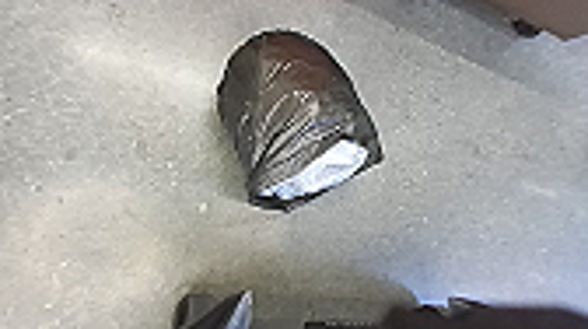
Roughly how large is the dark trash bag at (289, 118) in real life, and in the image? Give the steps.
True size ≈ 33.7 cm
Edges: (250, 40), (325, 190)
Apparent size = √((325 - 250)² + (190 - 40)²) = 168 px
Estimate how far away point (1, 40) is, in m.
0.58
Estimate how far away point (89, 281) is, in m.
0.61
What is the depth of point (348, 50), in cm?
84.0
